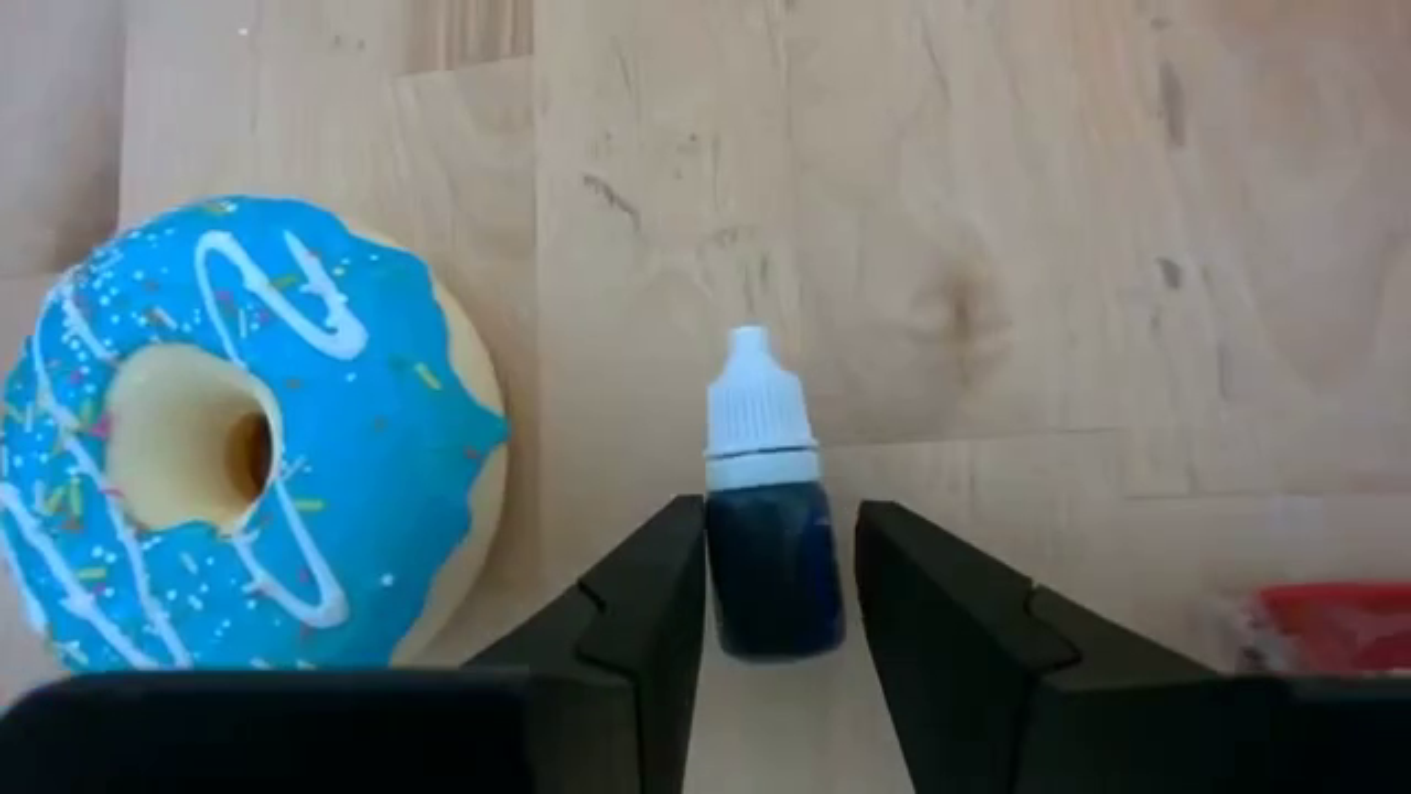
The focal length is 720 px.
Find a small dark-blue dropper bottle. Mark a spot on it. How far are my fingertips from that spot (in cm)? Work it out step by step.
Where the fingertips would meet: pixel (779, 521), depth ≈ 10.9 cm
Small dark-blue dropper bottle: pixel (766, 503), depth ≈ 9.7 cm
Forward = object depth − fingertip depth = 9.7 − 10.9 = -1.2 cm
Right of the fingertips ≈ -0.3 cm
Down from the fingertips ≈ -0.4 cm
Total distance = √(forward² + right² + down²) = √((-1.2)² + (-0.3)² + (-0.4)²) = 1.3 cm
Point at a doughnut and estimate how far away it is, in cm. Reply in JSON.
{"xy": [173, 371], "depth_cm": 10.6}
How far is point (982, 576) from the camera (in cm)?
7.6
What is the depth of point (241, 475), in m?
0.114
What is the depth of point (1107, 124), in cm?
11.2
